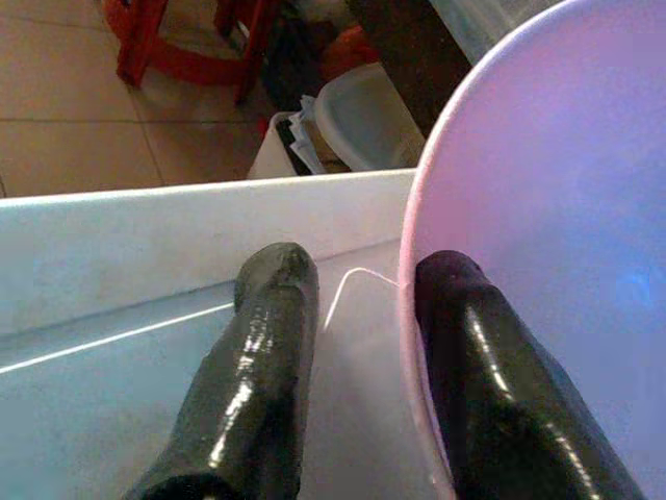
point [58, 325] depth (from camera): 80 millimetres
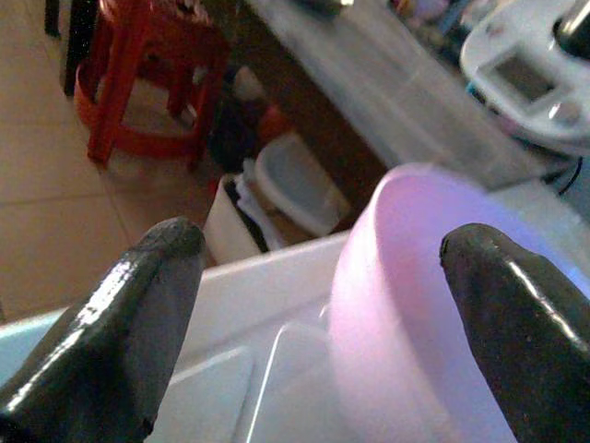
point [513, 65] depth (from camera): 615 millimetres
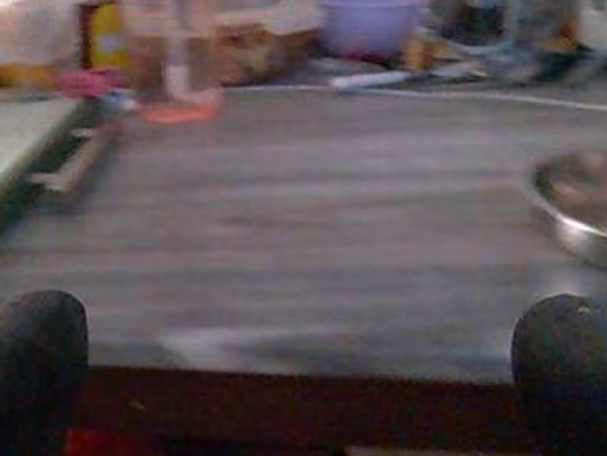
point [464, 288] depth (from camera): 337 millimetres
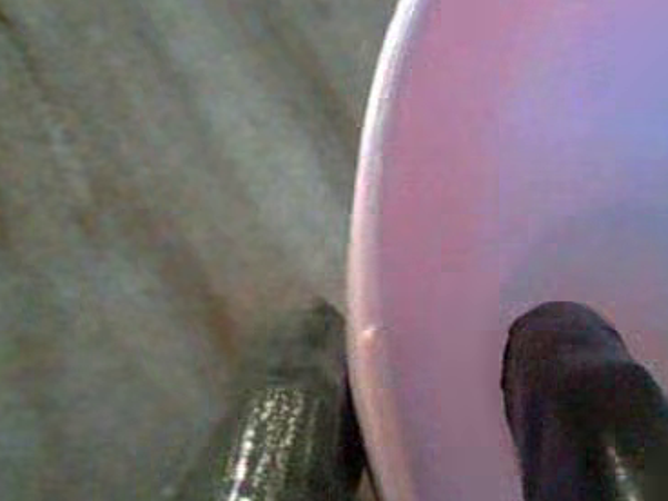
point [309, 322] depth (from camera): 89 millimetres
